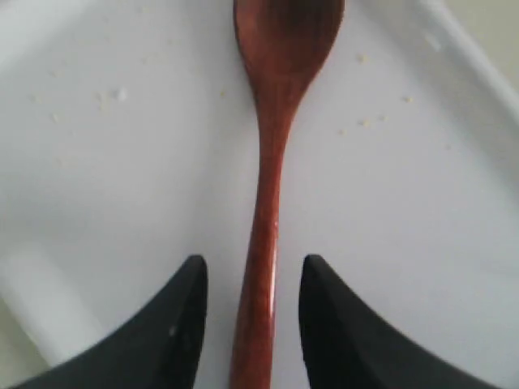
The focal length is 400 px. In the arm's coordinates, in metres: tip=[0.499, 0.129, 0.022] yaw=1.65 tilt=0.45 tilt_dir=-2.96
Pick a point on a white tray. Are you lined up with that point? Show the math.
White tray: at (119, 190)
Going straight down, the gripper lands at: (257, 276)
Error right in the image ≈ -0.052 m
Error up in the image ≈ 0.029 m
Image right, in the arm's axes = (cos(yaw), sin(yaw)) = (cos(1.65), sin(1.65)) = (-0.079, 0.997)
Image up, in the arm's axes = (-sin(yaw), cos(yaw)) = (-0.997, -0.079)
Move = error right * image right + error up * image up = -0.052 * (-0.079, 0.997) + 0.029 * (-0.997, -0.079) = (-0.025, -0.054) m
Target = tip + move = (0.499, 0.129) + (-0.025, -0.054) = (0.474, 0.075) m
Distance to move = sqrt((-0.025)^2 + (-0.054)^2) = 0.060 m
Lined up (within 0.02 m)? 0.060 >= 0.02, so no
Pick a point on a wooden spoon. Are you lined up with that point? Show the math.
Wooden spoon: at (285, 36)
Going straight down, the gripper lands at: (257, 276)
Error right in the image ≈ 0.008 m
Error up in the image ≈ 0.082 m
Image right, in the arm's axes = (cos(yaw), sin(yaw)) = (cos(1.65), sin(1.65)) = (-0.079, 0.997)
Image up, in the arm's axes = (-sin(yaw), cos(yaw)) = (-0.997, -0.079)
Move = error right * image right + error up * image up = 0.008 * (-0.079, 0.997) + 0.082 * (-0.997, -0.079) = (-0.082, 0.001) m
Target = tip + move = (0.499, 0.129) + (-0.082, 0.001) = (0.417, 0.130) m
Distance to move = sqrt((-0.082)^2 + 0.001^2) = 0.082 m
Lined up (within 0.02 m)? 0.082 >= 0.02, so no
